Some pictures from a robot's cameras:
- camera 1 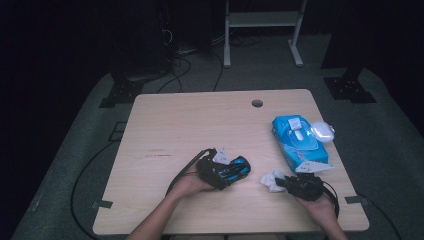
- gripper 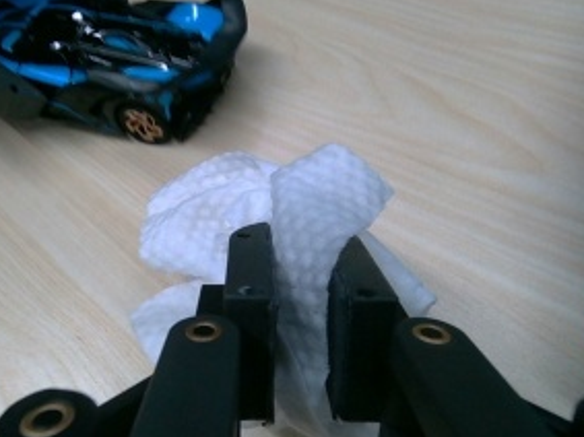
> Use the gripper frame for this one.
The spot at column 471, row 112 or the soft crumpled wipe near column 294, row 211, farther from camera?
the spot at column 471, row 112
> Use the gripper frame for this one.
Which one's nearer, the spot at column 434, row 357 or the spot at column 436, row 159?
the spot at column 434, row 357
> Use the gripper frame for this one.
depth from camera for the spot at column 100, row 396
12 cm
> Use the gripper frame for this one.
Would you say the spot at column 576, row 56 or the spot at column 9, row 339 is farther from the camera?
the spot at column 576, row 56
